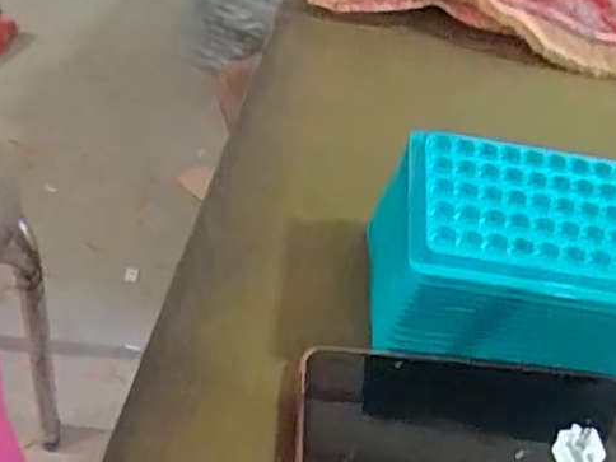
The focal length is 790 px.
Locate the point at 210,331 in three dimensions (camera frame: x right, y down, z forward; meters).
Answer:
(-0.048, 0.049, 0.388)

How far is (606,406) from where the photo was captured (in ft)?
1.416

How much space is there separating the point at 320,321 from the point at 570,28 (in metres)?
0.360

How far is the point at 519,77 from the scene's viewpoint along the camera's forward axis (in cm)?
59.2

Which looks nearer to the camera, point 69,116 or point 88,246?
point 88,246

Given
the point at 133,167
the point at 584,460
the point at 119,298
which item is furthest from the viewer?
the point at 133,167

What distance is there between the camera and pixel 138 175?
142.8 centimetres

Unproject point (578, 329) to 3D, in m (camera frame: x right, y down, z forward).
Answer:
(0.121, 0.044, 0.356)

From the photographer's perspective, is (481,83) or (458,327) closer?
(458,327)

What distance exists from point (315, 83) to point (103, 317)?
77.3 centimetres

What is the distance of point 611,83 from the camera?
584 millimetres

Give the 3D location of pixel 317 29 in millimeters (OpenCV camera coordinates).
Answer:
(7, -148, 585)

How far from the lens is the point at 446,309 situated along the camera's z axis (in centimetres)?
35.3

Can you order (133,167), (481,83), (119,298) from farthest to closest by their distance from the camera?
(133,167) > (119,298) > (481,83)

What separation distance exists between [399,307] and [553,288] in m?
0.067

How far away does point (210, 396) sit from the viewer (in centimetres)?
36.6

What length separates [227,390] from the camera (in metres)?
0.369

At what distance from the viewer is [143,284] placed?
51.08 inches

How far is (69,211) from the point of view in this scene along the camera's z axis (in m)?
1.411

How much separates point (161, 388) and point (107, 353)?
86.0 cm

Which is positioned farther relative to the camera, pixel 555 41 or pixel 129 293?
pixel 129 293

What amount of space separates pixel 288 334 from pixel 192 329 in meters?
0.047

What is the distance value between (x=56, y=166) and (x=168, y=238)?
295 mm
